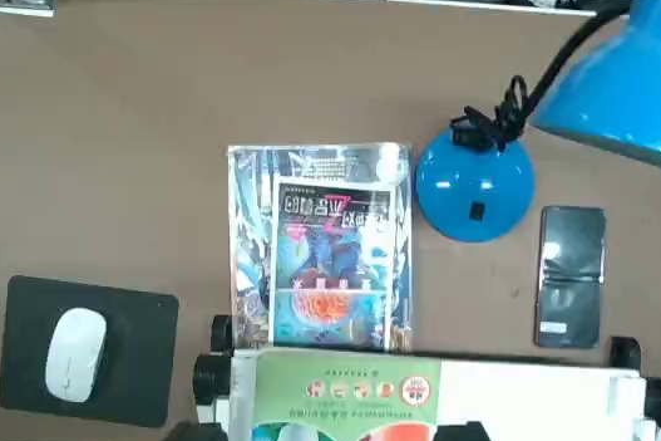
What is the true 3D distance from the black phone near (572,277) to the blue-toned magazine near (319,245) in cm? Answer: Approximately 30.1 centimeters.
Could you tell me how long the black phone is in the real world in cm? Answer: Approximately 17.0 centimeters.
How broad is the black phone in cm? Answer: Approximately 7.7 centimeters.
